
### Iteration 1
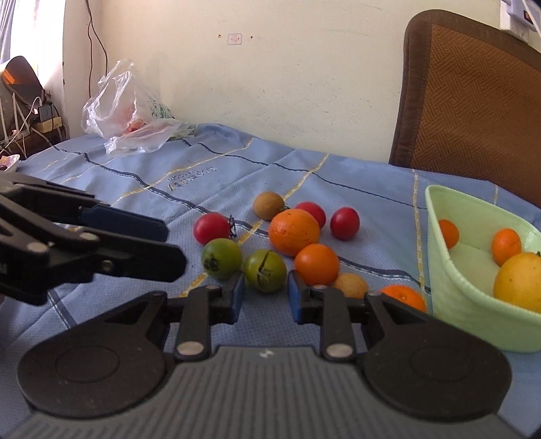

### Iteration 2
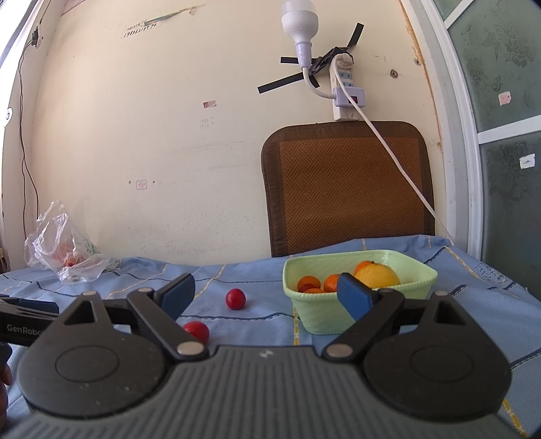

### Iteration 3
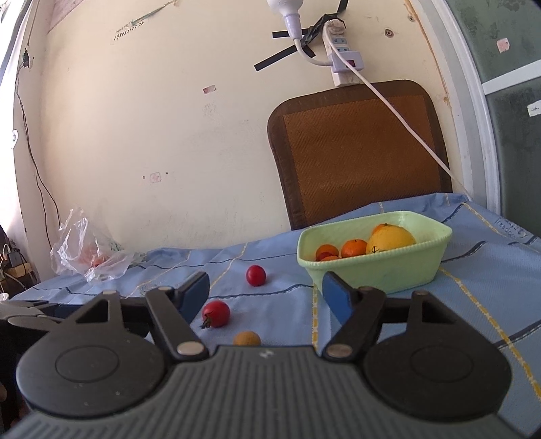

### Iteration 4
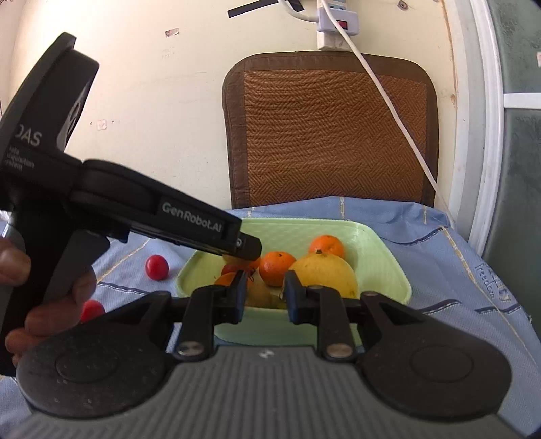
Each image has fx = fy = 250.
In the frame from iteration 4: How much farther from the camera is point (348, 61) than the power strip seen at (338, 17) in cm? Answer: 6 centimetres.
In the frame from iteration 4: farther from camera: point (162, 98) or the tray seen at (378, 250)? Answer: Point (162, 98).
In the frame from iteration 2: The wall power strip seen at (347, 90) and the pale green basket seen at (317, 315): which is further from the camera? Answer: The wall power strip.
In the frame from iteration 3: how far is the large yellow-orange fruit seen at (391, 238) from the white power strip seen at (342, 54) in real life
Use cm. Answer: 38 centimetres.
